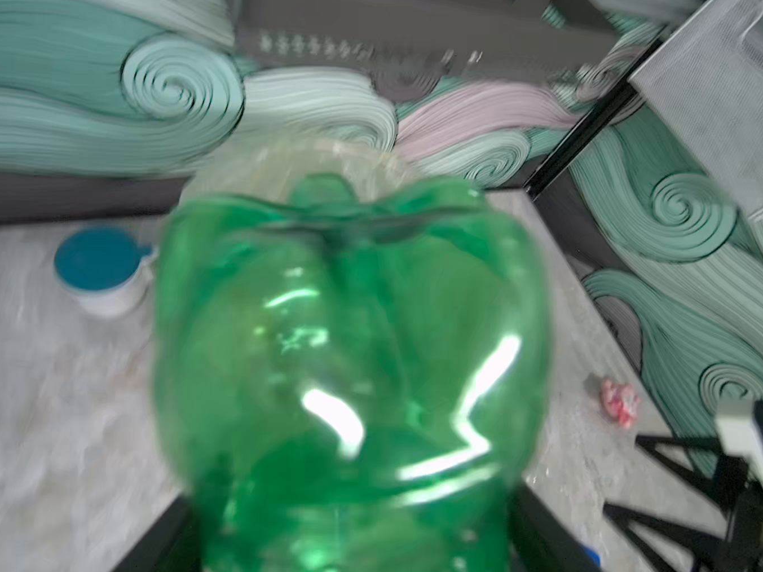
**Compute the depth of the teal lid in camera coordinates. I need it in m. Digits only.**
0.439

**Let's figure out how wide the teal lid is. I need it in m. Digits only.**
0.083

